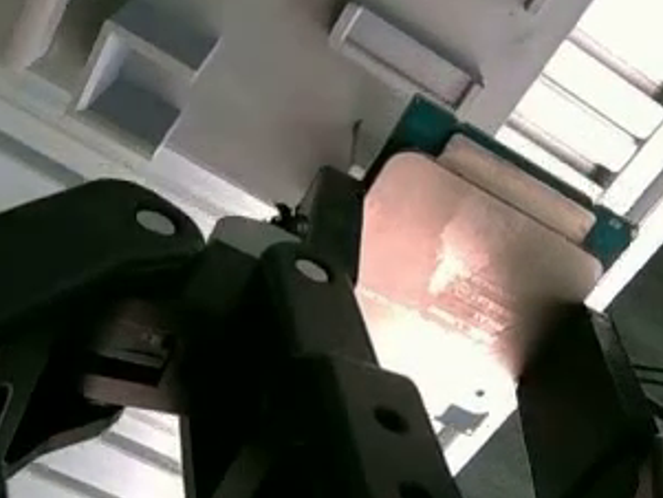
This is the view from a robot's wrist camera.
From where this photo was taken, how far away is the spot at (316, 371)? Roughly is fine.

9 centimeters

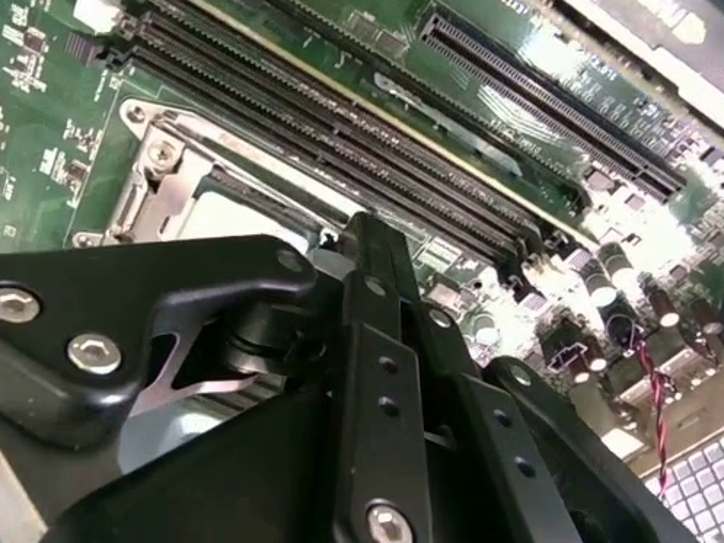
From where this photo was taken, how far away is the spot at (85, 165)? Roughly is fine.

18 centimeters

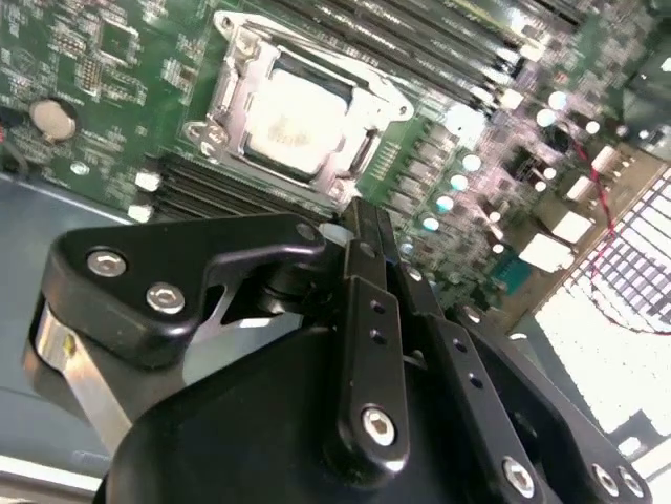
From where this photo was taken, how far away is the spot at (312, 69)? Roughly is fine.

20 centimeters

